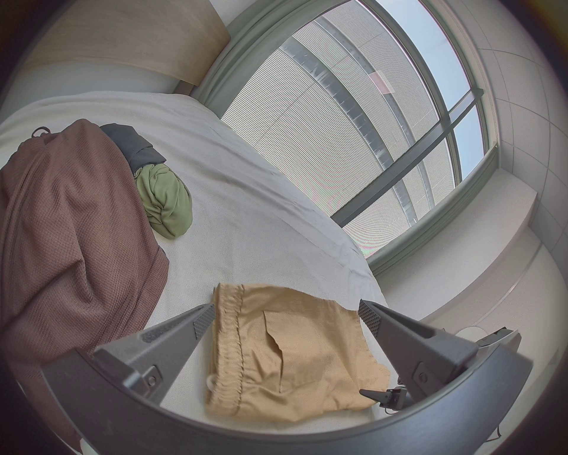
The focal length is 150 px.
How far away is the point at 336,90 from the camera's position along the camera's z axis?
2.820 feet

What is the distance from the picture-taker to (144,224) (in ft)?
0.521

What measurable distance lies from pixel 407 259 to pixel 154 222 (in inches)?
90.89

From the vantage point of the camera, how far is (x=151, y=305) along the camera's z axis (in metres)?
0.125

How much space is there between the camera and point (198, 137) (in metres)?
0.442

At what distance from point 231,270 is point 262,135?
3.576 feet

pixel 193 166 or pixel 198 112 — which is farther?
pixel 198 112

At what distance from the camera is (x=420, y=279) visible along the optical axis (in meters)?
1.395

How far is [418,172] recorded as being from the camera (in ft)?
3.837

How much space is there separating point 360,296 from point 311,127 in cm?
114.2

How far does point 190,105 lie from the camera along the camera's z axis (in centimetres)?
59.1

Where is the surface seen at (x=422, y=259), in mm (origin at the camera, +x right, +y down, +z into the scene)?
(1711, 391, 1467)

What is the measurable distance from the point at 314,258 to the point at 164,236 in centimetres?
44.4

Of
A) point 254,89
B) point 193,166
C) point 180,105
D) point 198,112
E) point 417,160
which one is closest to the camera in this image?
point 193,166

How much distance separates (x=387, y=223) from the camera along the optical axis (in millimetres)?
1487

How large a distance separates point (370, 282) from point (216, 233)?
41.34 inches

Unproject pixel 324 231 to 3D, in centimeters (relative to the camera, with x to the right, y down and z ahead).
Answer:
(22.5, 1.8, 84.5)

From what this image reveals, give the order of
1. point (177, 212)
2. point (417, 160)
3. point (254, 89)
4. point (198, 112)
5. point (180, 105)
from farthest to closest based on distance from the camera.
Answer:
1. point (417, 160)
2. point (254, 89)
3. point (198, 112)
4. point (180, 105)
5. point (177, 212)

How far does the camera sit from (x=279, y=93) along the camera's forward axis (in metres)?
0.853

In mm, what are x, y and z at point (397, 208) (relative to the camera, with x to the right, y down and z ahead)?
(1209, -201, 1393)

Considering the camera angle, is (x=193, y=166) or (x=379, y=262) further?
(x=379, y=262)

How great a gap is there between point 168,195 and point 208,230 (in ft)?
0.316

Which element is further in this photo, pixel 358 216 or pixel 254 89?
pixel 358 216
